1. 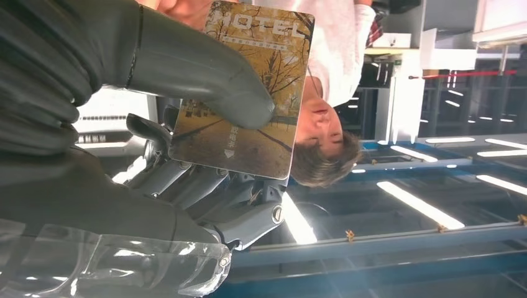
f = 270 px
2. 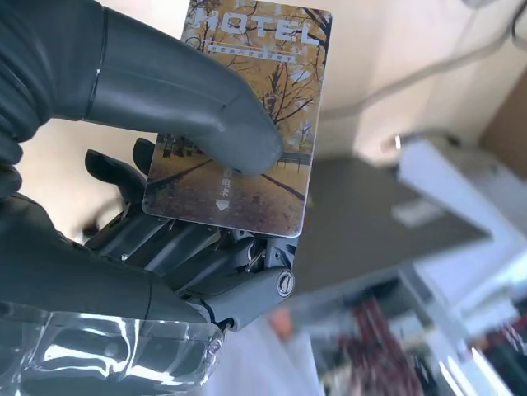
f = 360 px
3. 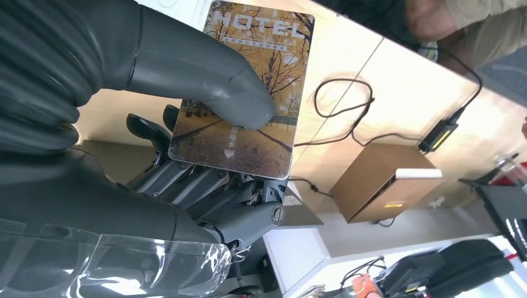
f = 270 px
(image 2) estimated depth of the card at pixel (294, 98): 13cm
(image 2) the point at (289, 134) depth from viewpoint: 13cm
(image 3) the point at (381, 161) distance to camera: 73cm
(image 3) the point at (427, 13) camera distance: 92cm
